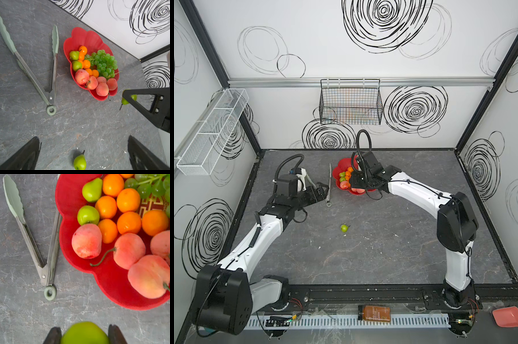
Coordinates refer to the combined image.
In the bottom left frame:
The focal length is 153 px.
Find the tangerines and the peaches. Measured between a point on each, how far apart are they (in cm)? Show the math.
Tangerines: at (128, 200), depth ≈ 20.7 cm
Peaches: at (149, 277), depth ≈ 15.2 cm
Difference across the image ≈ 8.7 cm
Depth difference = 20.7 - 15.2 = 5.5 cm
Distance = √(difference across the image² + depth difference²) = √(8.7² + 5.5²) = 10.3 cm
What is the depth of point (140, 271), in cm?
15.9
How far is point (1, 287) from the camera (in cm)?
32.0
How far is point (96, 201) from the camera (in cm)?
23.2
